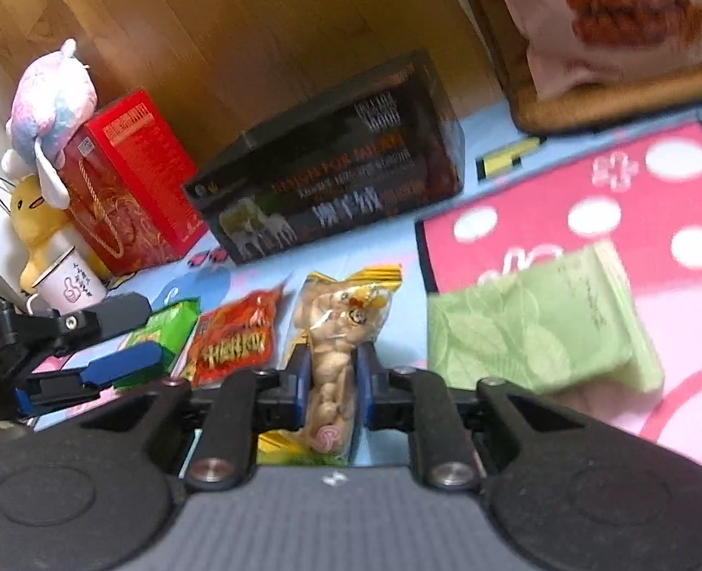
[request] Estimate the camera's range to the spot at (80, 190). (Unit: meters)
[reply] 0.423 meters
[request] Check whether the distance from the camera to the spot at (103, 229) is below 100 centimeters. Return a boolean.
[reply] True
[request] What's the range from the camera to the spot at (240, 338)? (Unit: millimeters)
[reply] 229 millimeters
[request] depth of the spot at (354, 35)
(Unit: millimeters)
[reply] 353 millimeters
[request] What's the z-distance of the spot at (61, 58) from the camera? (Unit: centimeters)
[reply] 36.8 centimeters
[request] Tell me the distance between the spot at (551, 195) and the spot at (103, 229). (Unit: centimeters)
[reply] 50.9 centimeters
